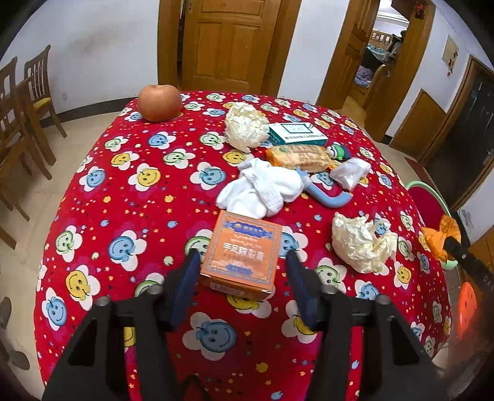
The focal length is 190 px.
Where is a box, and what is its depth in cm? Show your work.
Location: (239, 266)
Edge pixels: (208, 247), (276, 265)
Size in pixels = √((276 - 208)² + (265 - 247)²) = 70 px
Actual size ≈ 4.3 cm
Depth = focal length × actual size / size in pixels = 190 × 4.3 / 70 = 11.7 cm
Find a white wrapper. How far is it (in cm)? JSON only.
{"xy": [246, 130], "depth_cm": 21.9}
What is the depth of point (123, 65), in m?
0.97
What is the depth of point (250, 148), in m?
0.24
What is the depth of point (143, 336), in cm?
4.7
